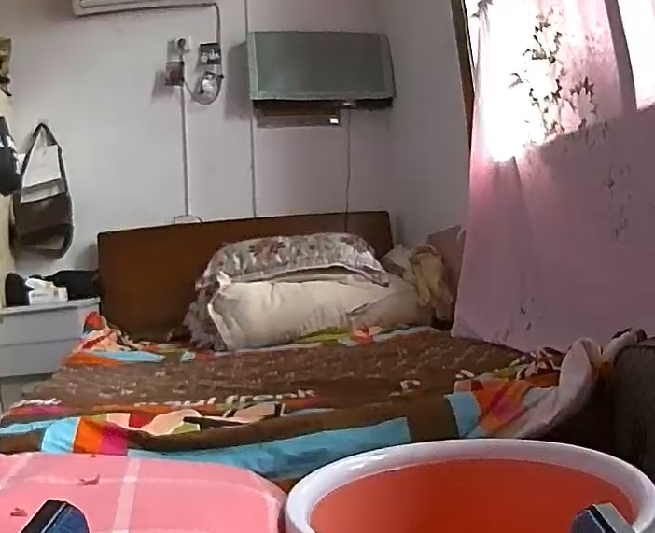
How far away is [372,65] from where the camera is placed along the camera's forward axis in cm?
287.1

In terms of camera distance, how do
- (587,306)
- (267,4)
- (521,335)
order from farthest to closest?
(267,4) → (521,335) → (587,306)

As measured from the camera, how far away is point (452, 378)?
48.47 inches

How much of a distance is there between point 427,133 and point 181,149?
3.911ft

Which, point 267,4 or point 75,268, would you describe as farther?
point 267,4

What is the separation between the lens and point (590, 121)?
140.6 centimetres

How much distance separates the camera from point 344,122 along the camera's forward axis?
9.604 ft

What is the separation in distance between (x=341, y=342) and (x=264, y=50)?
1.59 metres

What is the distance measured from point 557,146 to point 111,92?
7.082ft

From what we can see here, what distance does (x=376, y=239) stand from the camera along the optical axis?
288.3 cm

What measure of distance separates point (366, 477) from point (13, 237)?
2.55 meters

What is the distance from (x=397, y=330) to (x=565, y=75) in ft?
3.65

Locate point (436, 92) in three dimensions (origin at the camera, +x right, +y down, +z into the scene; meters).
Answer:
(0.465, -0.757, 2.383)

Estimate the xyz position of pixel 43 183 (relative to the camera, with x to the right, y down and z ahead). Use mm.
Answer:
(-1375, -438, 2550)

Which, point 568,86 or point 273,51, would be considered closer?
point 568,86

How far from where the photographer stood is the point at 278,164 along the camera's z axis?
2860mm

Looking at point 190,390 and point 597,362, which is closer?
point 597,362

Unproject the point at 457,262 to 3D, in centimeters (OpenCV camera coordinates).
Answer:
(52.3, -2.1, 228.2)

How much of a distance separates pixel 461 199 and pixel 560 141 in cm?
71.7

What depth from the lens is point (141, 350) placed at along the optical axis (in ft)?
6.96

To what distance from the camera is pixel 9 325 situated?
212.1cm

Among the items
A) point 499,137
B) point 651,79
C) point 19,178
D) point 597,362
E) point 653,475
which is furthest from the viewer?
point 19,178

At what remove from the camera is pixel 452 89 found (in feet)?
7.26
